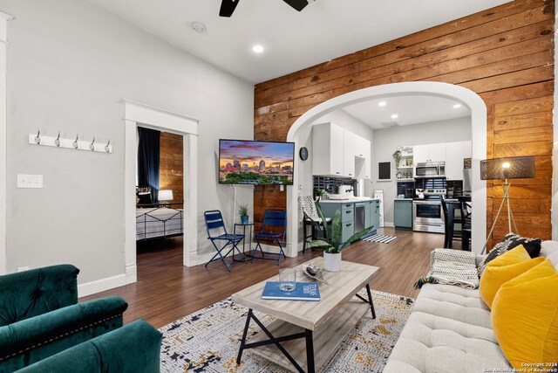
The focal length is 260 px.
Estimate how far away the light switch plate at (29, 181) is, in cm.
251.2
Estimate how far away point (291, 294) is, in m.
1.767
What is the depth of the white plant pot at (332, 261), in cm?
225.8
